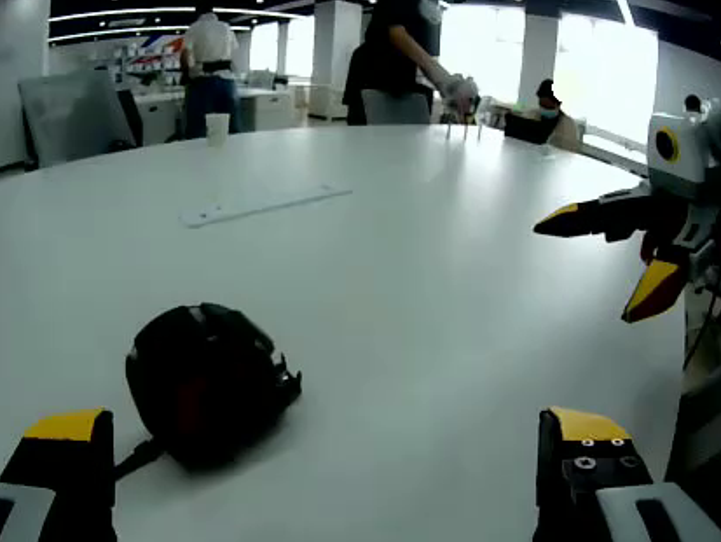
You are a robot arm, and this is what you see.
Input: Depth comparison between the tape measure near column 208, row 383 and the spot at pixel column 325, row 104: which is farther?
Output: the spot at pixel column 325, row 104
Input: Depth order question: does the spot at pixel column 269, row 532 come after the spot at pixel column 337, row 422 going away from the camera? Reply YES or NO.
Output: NO
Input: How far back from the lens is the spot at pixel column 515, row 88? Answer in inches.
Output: 193.2 inches
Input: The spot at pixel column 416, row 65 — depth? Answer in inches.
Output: 56.2 inches
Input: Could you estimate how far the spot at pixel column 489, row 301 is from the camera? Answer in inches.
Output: 15.1 inches
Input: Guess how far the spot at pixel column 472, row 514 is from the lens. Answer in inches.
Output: 7.1 inches
